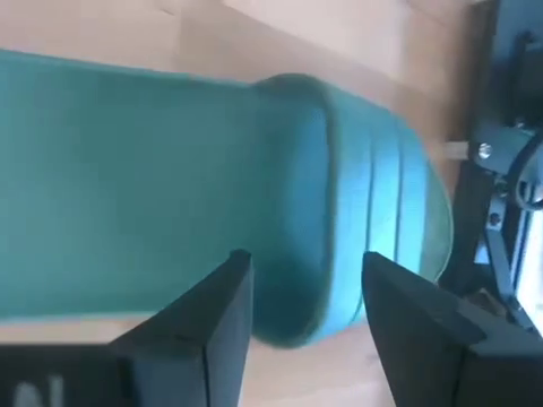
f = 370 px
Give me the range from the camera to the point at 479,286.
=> The point at 479,286 sits about 27.1 cm away.
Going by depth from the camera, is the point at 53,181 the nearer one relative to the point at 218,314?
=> No
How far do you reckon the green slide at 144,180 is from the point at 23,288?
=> About 5.9 cm apart.
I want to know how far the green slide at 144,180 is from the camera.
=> Roughly 15.0 cm.
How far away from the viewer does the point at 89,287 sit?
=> The depth is 14.6 cm.
